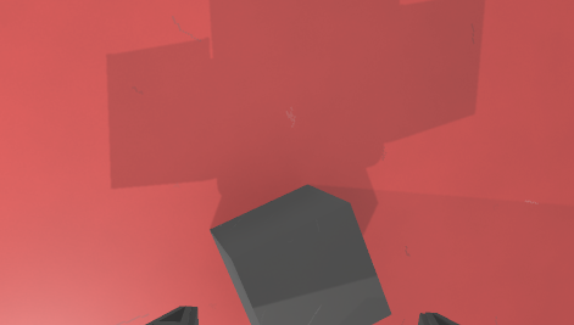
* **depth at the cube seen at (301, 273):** 187 millimeters
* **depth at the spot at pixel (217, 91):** 216 millimeters
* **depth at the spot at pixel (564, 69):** 260 millimeters
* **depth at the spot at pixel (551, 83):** 259 millimeters
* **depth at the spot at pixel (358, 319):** 195 millimeters
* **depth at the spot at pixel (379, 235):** 242 millimeters
